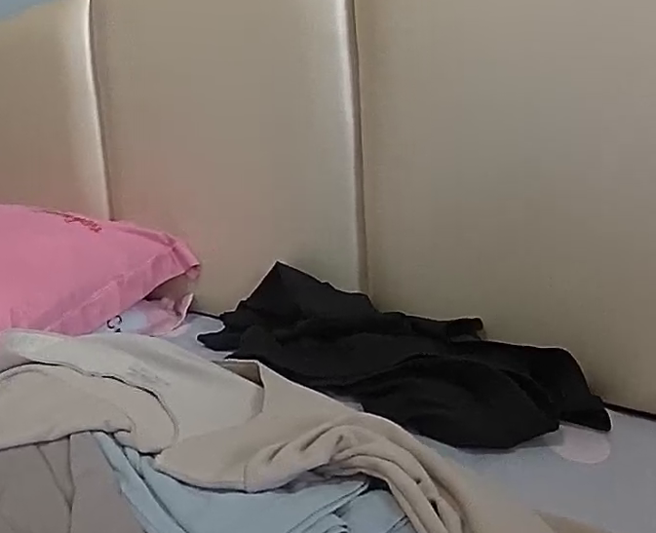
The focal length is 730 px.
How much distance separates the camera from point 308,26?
33.83 inches

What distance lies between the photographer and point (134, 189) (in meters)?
1.102

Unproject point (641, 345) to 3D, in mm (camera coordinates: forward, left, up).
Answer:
(714, -331, -68)

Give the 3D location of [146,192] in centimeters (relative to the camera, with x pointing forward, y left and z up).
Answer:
(108.2, 27.0, 11.6)

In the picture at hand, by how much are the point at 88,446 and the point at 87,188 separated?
789 mm

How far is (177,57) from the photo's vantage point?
987mm

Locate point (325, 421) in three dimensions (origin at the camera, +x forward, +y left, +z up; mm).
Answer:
(491, 1, -105)

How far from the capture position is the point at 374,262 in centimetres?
88.3

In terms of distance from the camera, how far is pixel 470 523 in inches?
15.20

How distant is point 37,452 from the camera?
45.8 cm

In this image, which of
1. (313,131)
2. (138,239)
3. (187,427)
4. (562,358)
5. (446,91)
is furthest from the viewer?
(138,239)

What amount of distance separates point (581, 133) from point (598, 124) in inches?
0.83

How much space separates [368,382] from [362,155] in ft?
0.916

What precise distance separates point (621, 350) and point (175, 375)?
0.466 m

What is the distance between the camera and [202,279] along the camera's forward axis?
3.450 ft

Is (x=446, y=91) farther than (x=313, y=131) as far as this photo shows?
No

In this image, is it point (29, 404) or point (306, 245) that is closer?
point (29, 404)

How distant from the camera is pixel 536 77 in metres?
0.725

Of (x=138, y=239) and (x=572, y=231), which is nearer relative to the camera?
(x=572, y=231)

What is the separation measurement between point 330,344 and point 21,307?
394mm

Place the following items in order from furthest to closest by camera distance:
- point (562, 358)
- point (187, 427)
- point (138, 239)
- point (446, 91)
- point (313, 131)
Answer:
point (138, 239)
point (313, 131)
point (446, 91)
point (562, 358)
point (187, 427)

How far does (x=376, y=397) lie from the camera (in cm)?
73.2

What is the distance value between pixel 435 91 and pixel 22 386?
1.741 ft
